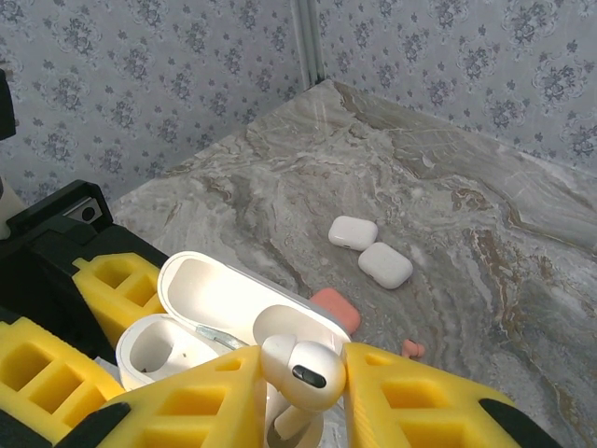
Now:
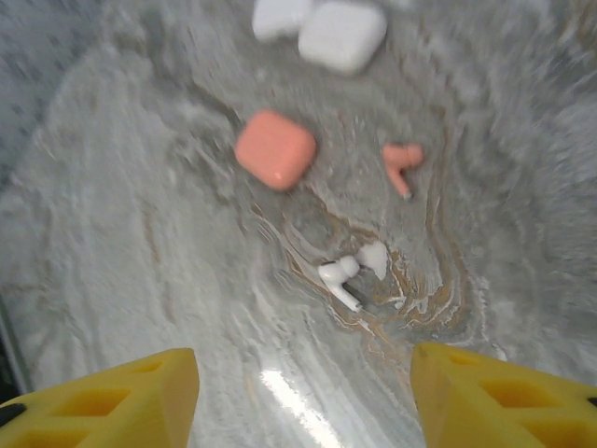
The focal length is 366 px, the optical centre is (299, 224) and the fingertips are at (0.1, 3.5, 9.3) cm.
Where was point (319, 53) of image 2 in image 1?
[370, 268]
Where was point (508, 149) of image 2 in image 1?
[468, 364]
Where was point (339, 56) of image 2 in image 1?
[383, 275]
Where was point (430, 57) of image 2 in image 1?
[432, 298]
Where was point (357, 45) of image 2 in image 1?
[397, 276]
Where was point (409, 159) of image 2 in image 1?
[418, 351]
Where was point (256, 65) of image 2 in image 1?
[322, 255]
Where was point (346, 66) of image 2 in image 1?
[385, 283]
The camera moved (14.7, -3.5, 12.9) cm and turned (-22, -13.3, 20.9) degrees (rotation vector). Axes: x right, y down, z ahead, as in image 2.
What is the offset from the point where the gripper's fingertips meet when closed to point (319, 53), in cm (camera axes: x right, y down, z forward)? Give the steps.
Match in image 1: (370, 268)
Lens distortion: small
Corrected for the turn = (370, 268) rotated by (22, 13.3, -20.9) degrees = (454, 76)
Shift in x = 454 - 319 = 135 px
Pixels from centre = 454 - 299 = 155 px
Depth = (focal length * move right - pixels from centre * move ahead) / shift = (366 * 14.7 - 155 * 12.9) / 135 = (5380.2 - 1999.5) / 135 = 3380.7 / 135 = 25.0 cm
Right of the camera = (x - centre x) * depth / focal length = (319 - 299) * 25.0 / 366 = 1.4 cm
Down from the camera = (y - centre y) * depth / focal length = (53 - 224) * 25.0 / 366 = -11.7 cm
From the fingertips = (right, down, depth) - fingertips = (1.4, -11.7, 25.0) - (0.1, 3.5, 9.3) = (1.3, -15.2, 15.7) cm
Between the fingers? no
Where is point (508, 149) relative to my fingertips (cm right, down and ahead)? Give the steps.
Match in image 1: (468, 364)
Lens distortion: small
Corrected for the turn = (468, 364) rotated by (22, 13.3, -20.9) degrees = (594, 137)
Shift in x = 594 - 508 = 86 px
Pixels from centre = 594 - 299 = 295 px
Depth = (focal length * move right - pixels from centre * move ahead) / shift = (366 * 14.7 - 295 * 12.9) / 86 = (5380.2 - 3805.5) / 86 = 1574.7 / 86 = 18.3 cm
Right of the camera ≈ 10.6 cm
Down from the camera ≈ -3.8 cm
From the fingertips = (right, down, depth) - fingertips = (10.6, -3.8, 18.3) - (0.1, 3.5, 9.3) = (10.5, -7.3, 9.0) cm
Between the fingers? no
